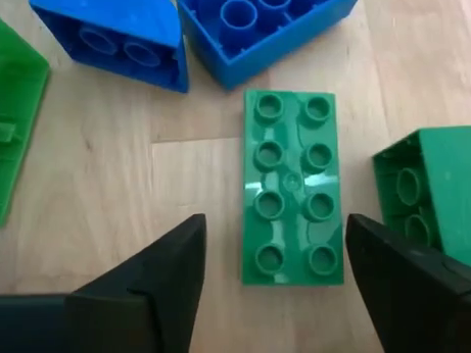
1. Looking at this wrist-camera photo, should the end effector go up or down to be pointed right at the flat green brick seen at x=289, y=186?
up
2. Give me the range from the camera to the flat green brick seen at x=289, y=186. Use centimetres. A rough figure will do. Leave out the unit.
10
